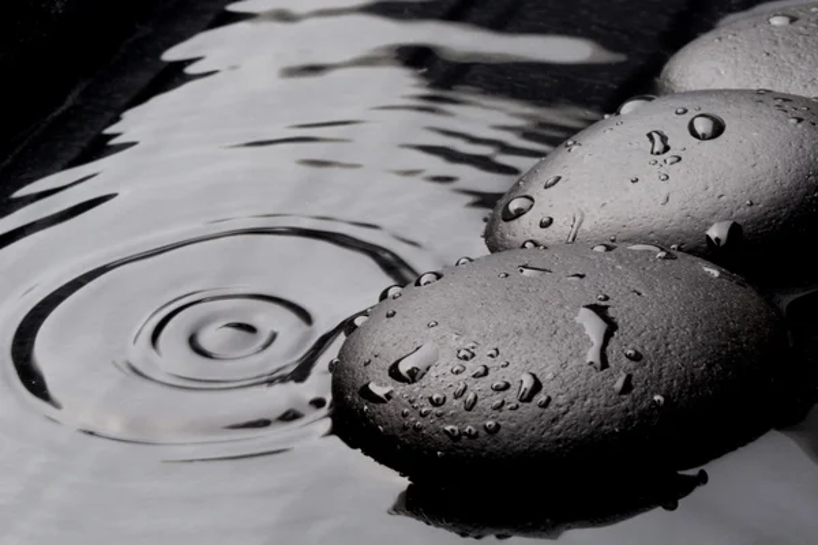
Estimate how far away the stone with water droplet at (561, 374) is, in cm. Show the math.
Edges: (330, 369), (788, 348)
True size ≈ 7.0 cm
Apparent size = √((788 − 330)² + (369 − 348)²) = 458 px
Focal length ≈ 2960 px
Depth = focal length × true size ÷ apparent size = 2960 × 7.0 ÷ 458 = 45.2 cm
